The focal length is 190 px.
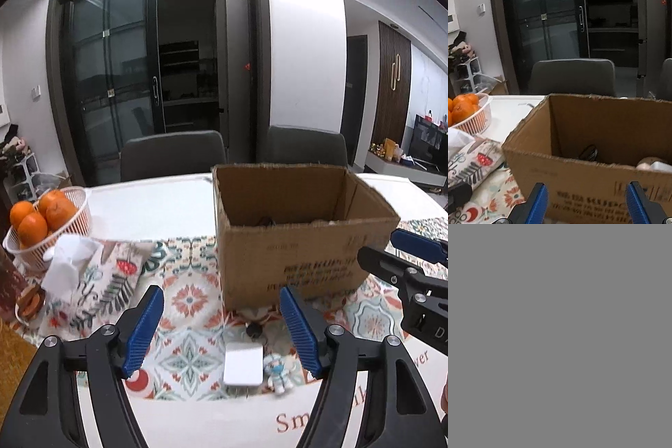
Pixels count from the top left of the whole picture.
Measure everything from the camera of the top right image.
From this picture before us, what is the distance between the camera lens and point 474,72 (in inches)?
70.77

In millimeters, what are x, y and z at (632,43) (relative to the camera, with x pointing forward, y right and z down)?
(2937, 1189, -1209)

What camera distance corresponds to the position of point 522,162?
0.684 ft

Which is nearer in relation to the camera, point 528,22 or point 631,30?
point 528,22

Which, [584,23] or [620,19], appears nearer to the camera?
[584,23]

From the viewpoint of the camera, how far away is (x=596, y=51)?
3251mm

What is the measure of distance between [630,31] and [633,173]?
3179mm

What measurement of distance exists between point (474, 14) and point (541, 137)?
1878 millimetres

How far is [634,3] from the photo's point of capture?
2733mm

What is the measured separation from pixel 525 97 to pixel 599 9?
10.040ft

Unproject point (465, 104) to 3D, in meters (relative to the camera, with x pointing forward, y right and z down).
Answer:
(0.503, -0.274, -0.029)

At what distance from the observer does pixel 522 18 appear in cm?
157.9

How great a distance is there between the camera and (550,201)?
233mm

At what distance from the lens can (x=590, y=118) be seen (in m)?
0.314

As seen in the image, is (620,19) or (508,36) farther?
(620,19)

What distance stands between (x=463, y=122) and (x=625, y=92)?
213.9cm

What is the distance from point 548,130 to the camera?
32.8 cm

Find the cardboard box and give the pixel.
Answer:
(608, 160)
